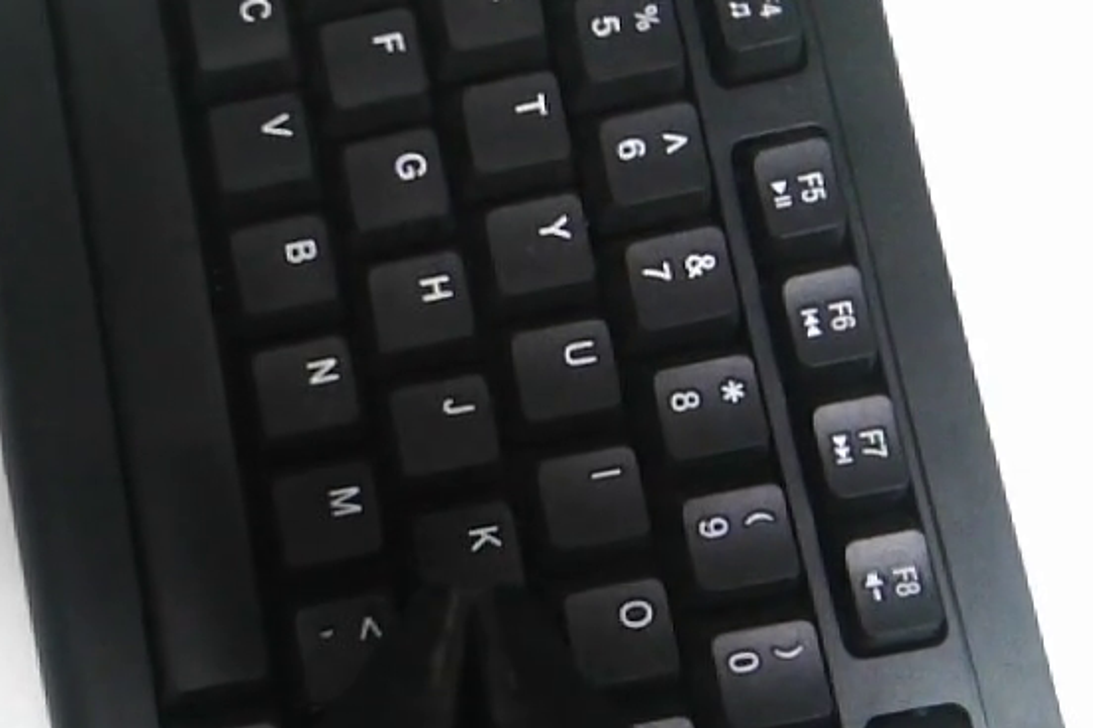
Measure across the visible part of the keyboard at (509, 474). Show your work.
True size ~ 14.5 cm
Edge pixels: (10, 474), (994, 474)
Apparent size = 994 - 10 = 984 px
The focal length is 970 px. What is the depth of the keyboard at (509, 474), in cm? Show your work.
Depth = focal length * true size / apparent size = 970 * 14.5 / 984 = 14.3 cm
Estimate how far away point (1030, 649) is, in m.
0.14
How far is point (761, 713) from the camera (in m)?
0.13
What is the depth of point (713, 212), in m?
0.14
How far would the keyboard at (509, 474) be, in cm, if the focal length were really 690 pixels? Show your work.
Depth = focal length * true size / apparent size = 690 * 14.5 / 984 = 10.2 cm
